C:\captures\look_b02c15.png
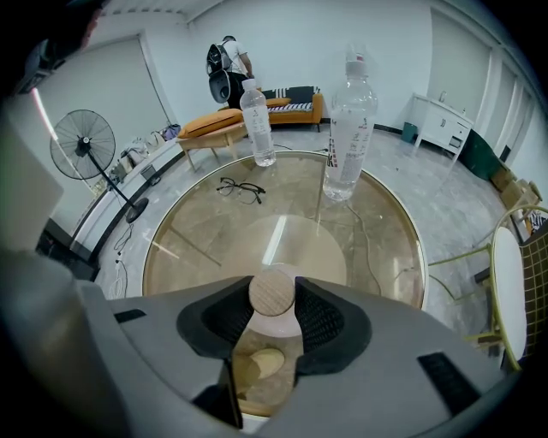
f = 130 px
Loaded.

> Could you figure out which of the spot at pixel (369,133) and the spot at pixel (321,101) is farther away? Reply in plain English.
It would be the spot at pixel (321,101).
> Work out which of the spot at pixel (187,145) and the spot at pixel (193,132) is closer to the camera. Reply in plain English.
Looks like the spot at pixel (193,132).
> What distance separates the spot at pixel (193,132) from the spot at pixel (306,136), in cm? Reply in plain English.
About 143 cm apart.
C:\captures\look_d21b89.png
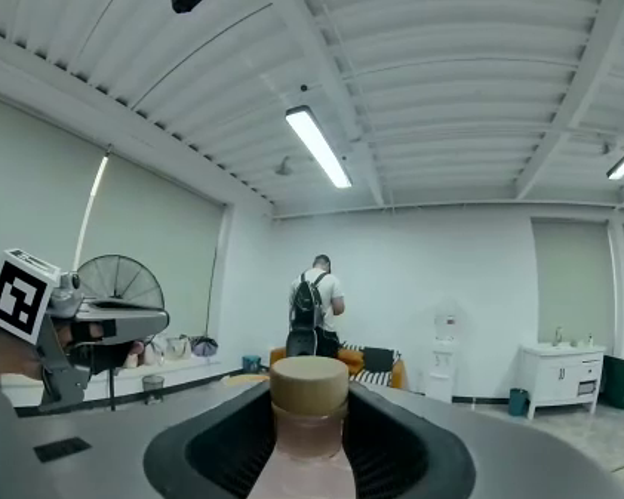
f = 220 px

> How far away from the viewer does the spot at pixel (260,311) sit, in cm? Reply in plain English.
367 cm or so.
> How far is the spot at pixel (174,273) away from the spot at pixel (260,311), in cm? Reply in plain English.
Best guess: 158 cm.
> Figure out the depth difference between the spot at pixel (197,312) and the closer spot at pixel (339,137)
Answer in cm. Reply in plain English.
The spot at pixel (197,312) is farther by 63 cm.
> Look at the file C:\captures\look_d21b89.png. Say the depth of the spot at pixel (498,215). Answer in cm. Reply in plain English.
It's 263 cm away.
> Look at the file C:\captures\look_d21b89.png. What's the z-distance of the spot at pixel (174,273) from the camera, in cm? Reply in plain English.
Looks like 261 cm.
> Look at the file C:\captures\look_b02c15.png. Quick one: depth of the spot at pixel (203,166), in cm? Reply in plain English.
The camera is 158 cm from the spot at pixel (203,166).
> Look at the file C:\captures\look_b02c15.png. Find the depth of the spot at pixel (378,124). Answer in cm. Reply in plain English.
Somewhere near 162 cm.
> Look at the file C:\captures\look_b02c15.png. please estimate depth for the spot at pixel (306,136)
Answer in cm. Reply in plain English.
The spot at pixel (306,136) sits about 164 cm away.
